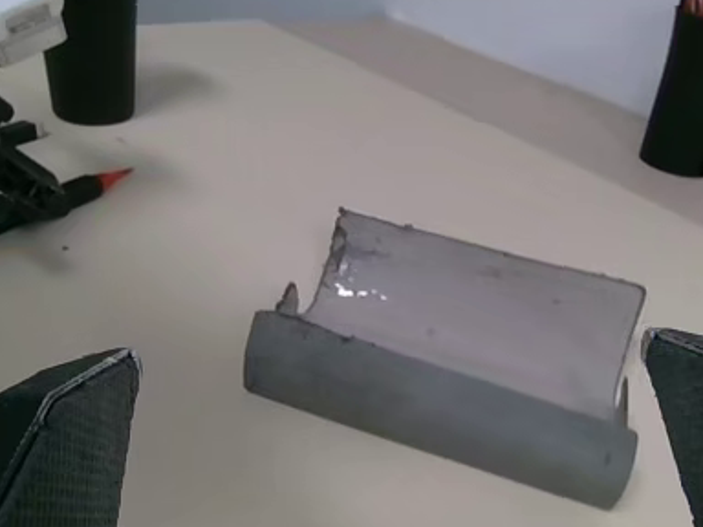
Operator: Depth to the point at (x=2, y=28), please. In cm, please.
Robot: 32.5 centimeters
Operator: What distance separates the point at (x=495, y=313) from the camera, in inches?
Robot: 13.2 inches
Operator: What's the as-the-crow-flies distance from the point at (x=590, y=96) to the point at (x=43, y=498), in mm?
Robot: 762 millimeters
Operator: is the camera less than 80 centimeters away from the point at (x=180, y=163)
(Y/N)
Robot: Y
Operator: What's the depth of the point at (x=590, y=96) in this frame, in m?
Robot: 0.753 meters
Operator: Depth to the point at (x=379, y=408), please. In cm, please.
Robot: 27.3 centimeters
